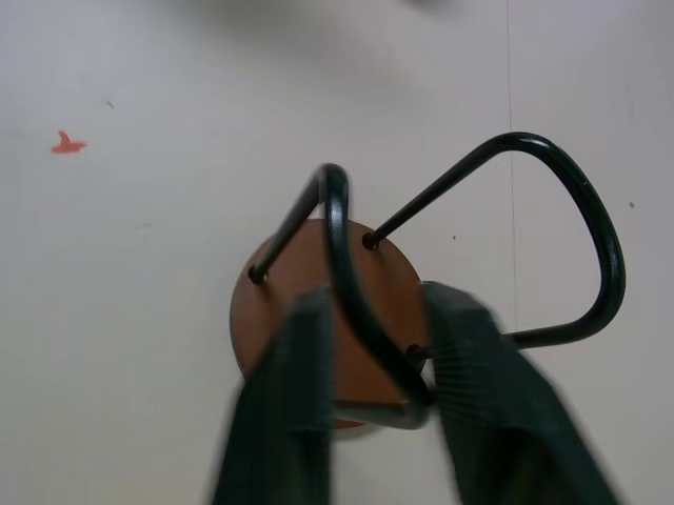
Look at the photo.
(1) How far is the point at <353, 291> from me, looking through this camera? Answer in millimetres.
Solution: It's about 86 mm away.
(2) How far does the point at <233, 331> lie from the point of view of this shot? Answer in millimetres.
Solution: It's roughly 182 mm from the lens.
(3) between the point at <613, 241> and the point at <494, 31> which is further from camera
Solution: The point at <494, 31> is more distant.
